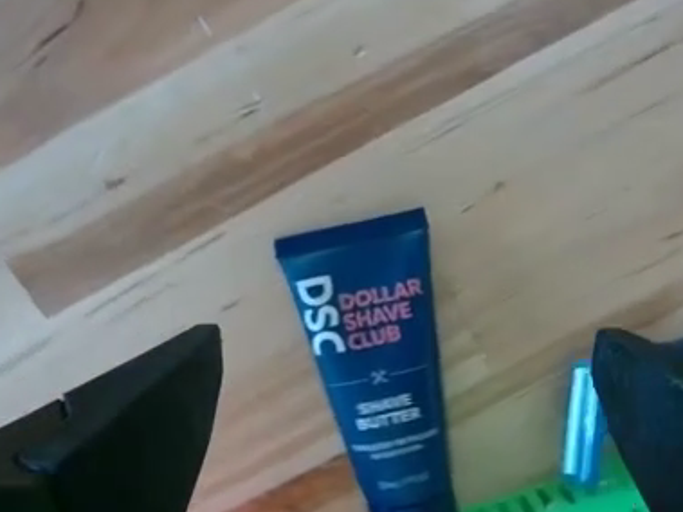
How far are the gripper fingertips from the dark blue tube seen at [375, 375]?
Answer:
0.064 m
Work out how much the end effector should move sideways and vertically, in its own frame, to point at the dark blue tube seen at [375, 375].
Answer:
0.003 m left, 0.036 m down
